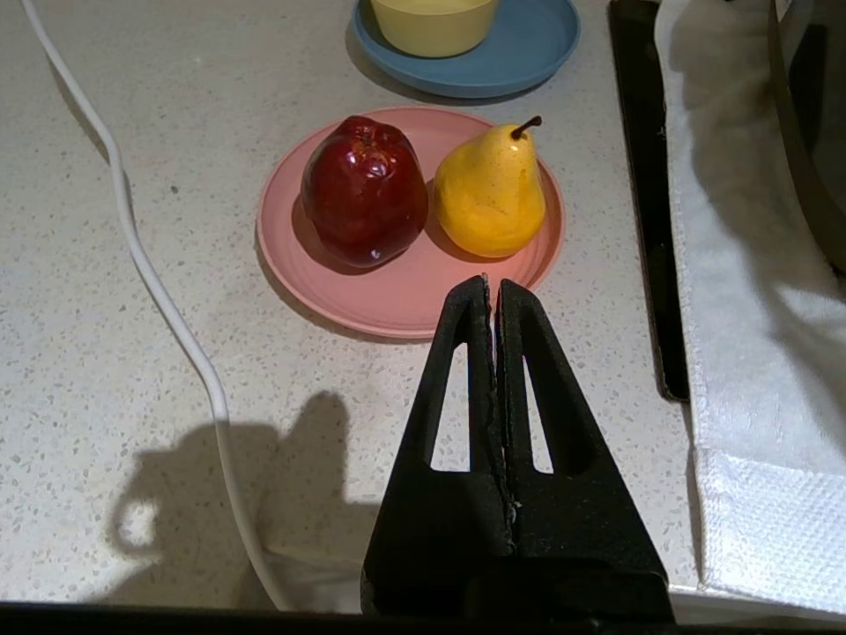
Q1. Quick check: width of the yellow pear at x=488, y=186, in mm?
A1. around 64 mm

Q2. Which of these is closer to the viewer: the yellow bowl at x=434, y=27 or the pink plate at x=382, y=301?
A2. the pink plate

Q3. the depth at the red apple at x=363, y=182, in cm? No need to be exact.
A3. around 31 cm

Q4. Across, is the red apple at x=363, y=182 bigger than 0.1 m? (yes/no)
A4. no

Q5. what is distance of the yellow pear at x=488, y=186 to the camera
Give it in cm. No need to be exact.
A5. around 33 cm

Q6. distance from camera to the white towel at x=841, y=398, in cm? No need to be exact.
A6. around 33 cm

